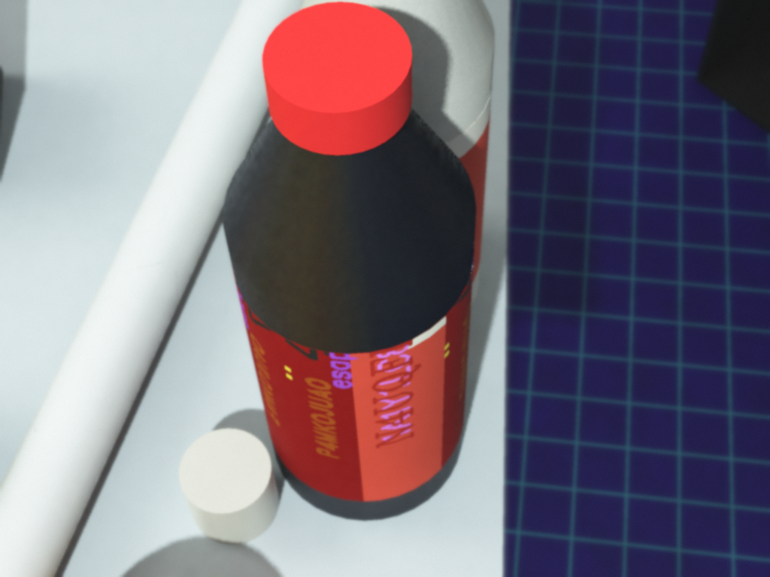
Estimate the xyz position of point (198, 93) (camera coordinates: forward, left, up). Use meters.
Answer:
(0.444, 0.065, 0.068)

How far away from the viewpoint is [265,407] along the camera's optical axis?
358mm

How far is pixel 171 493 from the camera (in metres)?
0.387

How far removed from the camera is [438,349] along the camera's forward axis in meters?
0.311

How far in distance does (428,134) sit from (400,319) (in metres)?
0.042

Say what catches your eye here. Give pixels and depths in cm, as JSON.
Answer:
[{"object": "bottle", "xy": [353, 267], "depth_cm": 27.5}]

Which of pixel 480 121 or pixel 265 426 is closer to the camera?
pixel 480 121

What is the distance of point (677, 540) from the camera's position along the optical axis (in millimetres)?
1354

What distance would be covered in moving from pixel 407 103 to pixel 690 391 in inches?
49.22

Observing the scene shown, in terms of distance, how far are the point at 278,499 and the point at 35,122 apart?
17.9cm

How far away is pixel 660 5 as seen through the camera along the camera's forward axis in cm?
177.8

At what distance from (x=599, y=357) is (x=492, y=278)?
1.076m

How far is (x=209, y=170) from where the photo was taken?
1.393 feet

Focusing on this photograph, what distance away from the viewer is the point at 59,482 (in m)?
0.364

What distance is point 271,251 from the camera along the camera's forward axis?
0.279m

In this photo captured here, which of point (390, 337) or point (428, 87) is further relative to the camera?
point (428, 87)

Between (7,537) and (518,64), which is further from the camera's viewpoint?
(518,64)

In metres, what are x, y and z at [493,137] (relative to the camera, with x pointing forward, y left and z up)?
(0.459, -0.039, 0.055)
